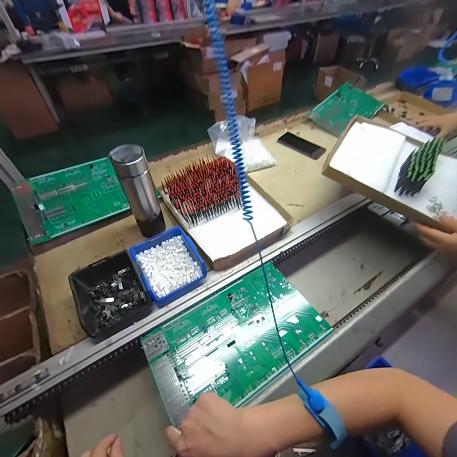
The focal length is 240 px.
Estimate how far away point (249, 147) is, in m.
0.742
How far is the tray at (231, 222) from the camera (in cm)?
62.6
